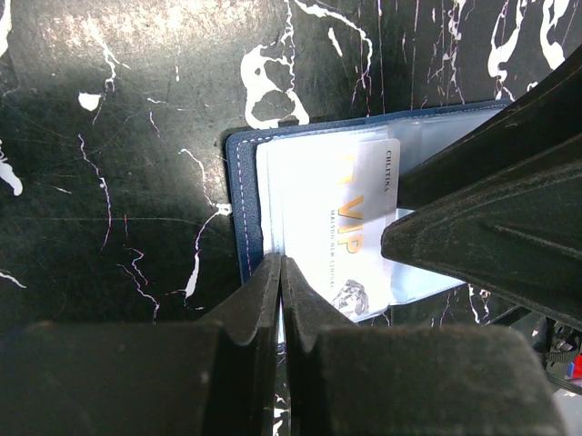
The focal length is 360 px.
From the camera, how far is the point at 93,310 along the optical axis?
0.129 meters

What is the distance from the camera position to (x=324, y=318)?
0.082 m

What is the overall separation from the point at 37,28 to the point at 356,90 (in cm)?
11.1

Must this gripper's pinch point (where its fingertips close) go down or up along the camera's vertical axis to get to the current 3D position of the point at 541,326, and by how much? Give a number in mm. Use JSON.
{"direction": "down", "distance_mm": 73}

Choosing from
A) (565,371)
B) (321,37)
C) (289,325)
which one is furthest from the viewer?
(565,371)

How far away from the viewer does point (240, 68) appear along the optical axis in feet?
0.412

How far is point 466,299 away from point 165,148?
210 mm

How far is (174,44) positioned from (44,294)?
95 millimetres

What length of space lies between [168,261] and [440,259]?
0.330ft

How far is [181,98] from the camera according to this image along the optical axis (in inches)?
4.73

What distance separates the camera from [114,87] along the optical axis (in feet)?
0.363

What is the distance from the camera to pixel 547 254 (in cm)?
11.3

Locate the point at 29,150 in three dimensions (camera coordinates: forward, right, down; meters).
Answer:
(0.106, -0.077, -0.021)

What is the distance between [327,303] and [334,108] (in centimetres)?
8.8

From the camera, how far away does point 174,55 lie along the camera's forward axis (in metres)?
0.115

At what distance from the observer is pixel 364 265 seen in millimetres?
166

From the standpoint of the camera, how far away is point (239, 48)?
123mm

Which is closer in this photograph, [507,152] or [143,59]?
[143,59]

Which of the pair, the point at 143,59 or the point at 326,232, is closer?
the point at 143,59

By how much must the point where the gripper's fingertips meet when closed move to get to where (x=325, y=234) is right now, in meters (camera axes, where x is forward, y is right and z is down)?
(0.002, 0.019, -0.012)

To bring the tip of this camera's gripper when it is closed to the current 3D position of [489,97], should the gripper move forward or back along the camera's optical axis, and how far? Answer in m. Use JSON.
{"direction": "forward", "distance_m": 0.035}

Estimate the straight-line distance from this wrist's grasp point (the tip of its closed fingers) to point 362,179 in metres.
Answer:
0.050

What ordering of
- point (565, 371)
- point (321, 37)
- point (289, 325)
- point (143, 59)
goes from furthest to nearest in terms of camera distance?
1. point (565, 371)
2. point (321, 37)
3. point (143, 59)
4. point (289, 325)

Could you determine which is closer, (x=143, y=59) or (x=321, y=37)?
(x=143, y=59)

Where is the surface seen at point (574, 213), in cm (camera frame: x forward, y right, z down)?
(10.3, 8.5, -0.2)

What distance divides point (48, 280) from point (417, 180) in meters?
0.149

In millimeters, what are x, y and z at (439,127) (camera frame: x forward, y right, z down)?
(165, 73, -44)
